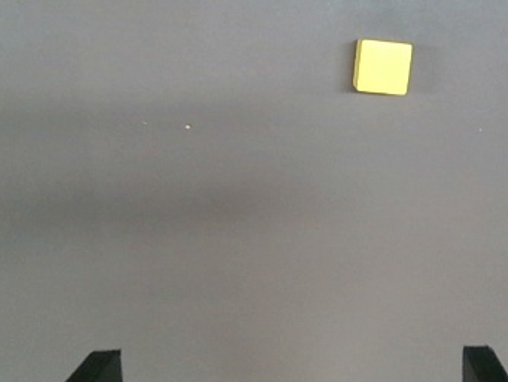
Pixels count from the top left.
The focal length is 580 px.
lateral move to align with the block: right 6.4 cm
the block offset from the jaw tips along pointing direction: 41.3 cm
